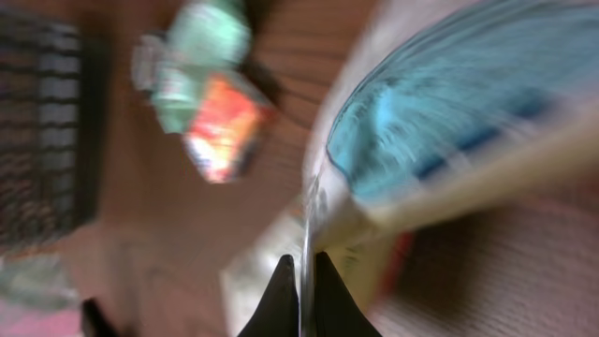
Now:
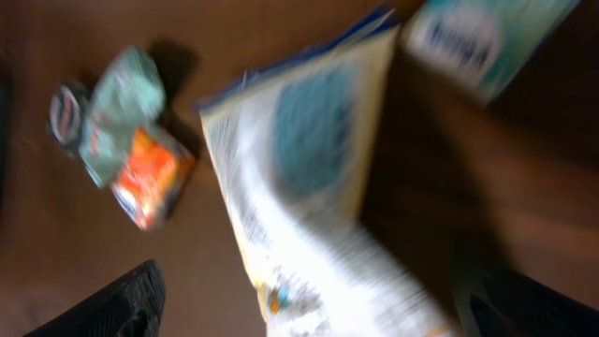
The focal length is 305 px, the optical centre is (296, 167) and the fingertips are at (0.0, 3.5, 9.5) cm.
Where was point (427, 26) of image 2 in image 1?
out of view
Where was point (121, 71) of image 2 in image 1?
[200, 4]
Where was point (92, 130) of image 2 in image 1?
[167, 72]
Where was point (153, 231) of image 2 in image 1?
[225, 185]
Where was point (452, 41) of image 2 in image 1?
out of view
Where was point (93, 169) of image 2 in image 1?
[164, 115]
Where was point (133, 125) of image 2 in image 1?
[210, 68]
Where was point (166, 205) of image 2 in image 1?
[241, 159]
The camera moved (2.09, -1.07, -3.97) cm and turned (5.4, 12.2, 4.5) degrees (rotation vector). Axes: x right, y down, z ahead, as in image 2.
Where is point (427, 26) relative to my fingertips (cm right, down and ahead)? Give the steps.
Match in image 1: out of view, so can't triangulate
Estimated depth ≈ 14.1 cm
Right of the camera = (x − centre x) × depth / focal length = (427 − 296) × 14.1 / 305 = 6.1 cm
Down from the camera = (y − centre y) × depth / focal length = (26 − 167) × 14.1 / 305 = -6.5 cm
From the fingertips = (right, down, depth) − fingertips = (6.1, -6.5, 14.1) − (0.0, 3.5, 9.5) = (6.1, -10.0, 4.6) cm
Between the fingers? no
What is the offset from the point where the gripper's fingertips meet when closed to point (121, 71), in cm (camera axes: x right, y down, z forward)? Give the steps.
Match in image 1: (200, 4)
Lens distortion: small
Corrected for the turn = (200, 4) rotated by (-5.4, -12.2, -4.5) degrees = (116, 36)
Parallax in y = 36 − 71 = -35 px
Pixels from centre = 36 − 167 = -131 px
Depth = (focal length × move down − pixels from centre × move ahead) / parallax = (305 × (-1.07) − (-131) × (-3.97)) / (-35) = (-326.35 − 520.07) / (-35) = -846.42 / (-35) = 24.2 cm
Right of the camera ≈ -14.1 cm
Down from the camera ≈ -7.7 cm
From the fingertips = (right, down, depth) − fingertips = (-14.1, -7.7, 24.2) − (0.0, 3.5, 9.5) = (-14.1, -11.2, 14.7) cm
Between the fingers? no
